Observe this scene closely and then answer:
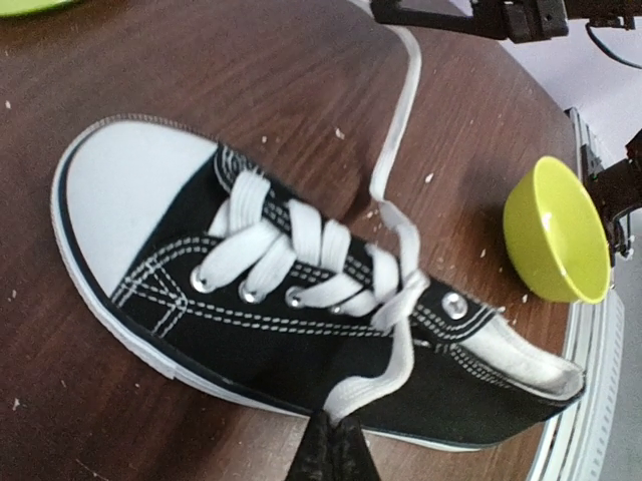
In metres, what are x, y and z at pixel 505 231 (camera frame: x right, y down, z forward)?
(0.123, -0.013, 0.216)

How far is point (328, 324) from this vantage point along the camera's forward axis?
0.12 meters

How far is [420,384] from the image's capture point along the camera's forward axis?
0.12 meters

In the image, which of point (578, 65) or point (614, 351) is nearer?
point (614, 351)

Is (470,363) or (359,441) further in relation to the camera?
(470,363)

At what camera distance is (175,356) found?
104 millimetres

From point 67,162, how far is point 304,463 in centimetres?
12.4

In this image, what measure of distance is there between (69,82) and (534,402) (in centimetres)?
29.5

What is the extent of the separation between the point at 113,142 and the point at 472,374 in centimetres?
17.1

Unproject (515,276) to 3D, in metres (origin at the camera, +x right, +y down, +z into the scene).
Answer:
(0.139, 0.019, 0.227)

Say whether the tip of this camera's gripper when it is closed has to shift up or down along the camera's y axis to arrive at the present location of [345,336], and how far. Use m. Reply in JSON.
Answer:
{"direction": "up", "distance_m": 0.021}

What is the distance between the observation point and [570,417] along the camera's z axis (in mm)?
210

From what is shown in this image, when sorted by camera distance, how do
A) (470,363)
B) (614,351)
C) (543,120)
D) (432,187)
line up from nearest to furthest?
(470,363)
(432,187)
(614,351)
(543,120)

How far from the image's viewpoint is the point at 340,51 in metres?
0.23

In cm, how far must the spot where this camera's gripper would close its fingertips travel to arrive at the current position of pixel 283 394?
2.8

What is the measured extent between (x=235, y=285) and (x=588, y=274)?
0.866ft

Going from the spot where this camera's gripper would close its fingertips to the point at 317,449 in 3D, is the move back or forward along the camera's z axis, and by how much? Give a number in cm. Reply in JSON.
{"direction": "back", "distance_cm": 2.3}

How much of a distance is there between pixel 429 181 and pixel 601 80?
0.48m

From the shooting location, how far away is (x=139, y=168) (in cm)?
10.4

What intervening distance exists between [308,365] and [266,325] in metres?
0.02

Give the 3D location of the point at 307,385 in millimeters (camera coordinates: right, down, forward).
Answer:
(-8, 49, 117)

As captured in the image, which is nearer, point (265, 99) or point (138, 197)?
point (138, 197)

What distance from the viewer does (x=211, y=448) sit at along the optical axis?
4.71 inches

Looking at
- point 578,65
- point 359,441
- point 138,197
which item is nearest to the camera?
point 359,441

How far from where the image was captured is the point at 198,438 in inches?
4.68

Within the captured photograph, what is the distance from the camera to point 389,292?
0.353 ft

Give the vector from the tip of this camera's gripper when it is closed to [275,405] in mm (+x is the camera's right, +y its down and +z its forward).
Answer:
(-21, 4, 21)
